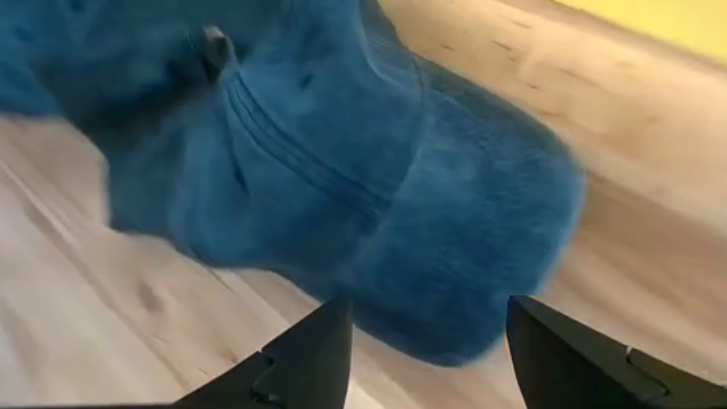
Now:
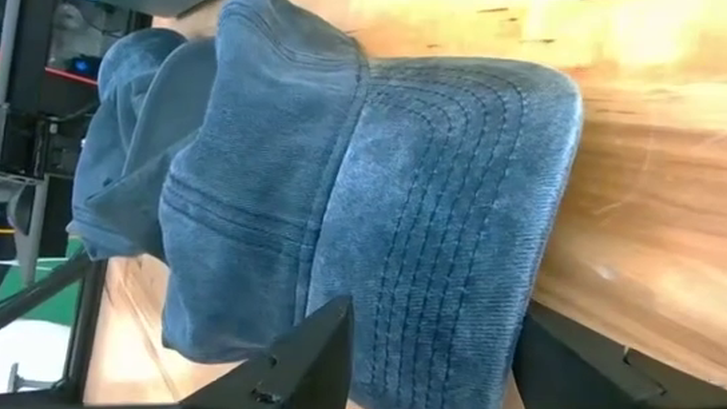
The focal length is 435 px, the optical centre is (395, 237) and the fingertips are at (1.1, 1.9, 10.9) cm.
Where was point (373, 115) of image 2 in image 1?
[438, 125]
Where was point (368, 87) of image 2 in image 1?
[430, 96]
